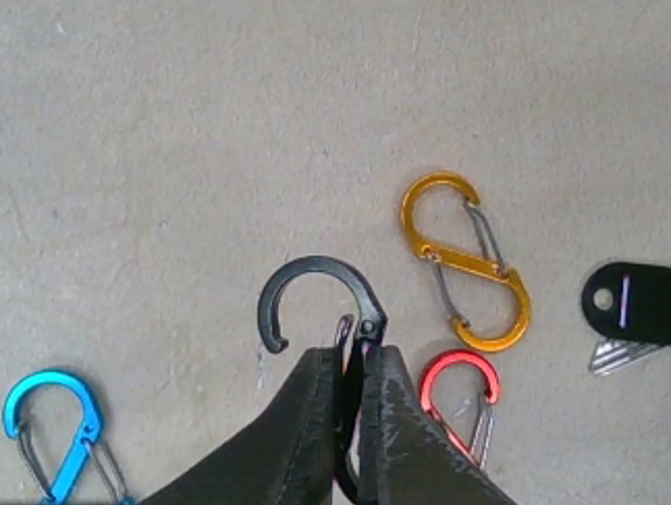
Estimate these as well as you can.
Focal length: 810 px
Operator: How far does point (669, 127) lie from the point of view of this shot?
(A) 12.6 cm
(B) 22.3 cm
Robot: (B)
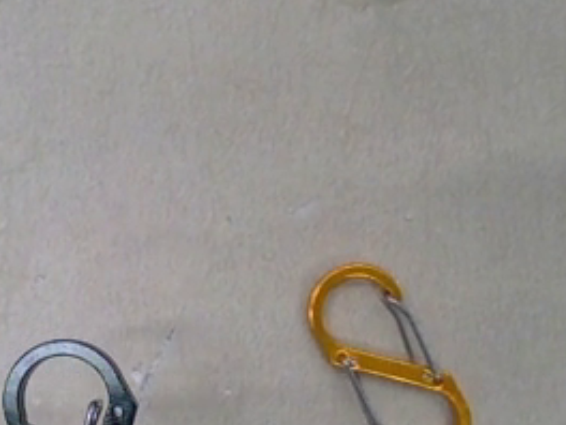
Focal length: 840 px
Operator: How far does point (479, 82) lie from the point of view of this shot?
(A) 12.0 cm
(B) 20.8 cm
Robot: (B)
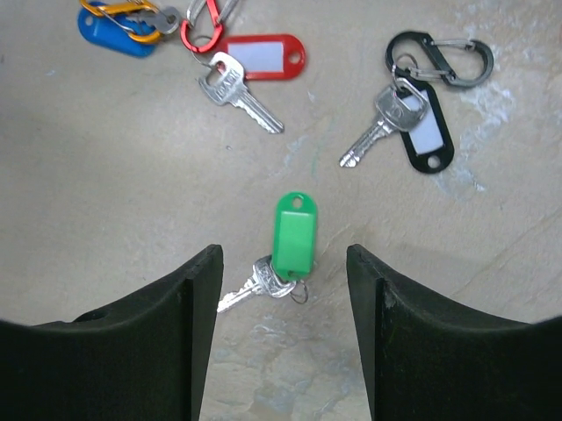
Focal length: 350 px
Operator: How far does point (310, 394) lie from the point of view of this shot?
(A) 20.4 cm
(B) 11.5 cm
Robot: (A)
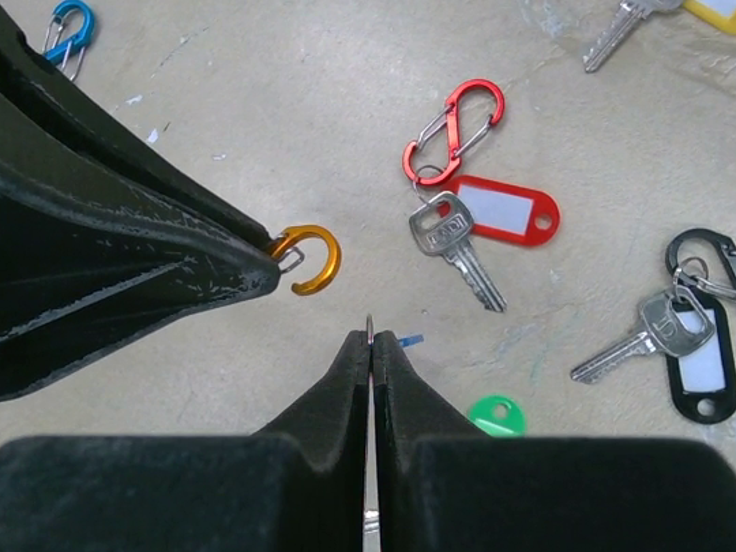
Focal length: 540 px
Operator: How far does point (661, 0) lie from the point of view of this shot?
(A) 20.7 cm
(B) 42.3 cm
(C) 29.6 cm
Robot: (A)
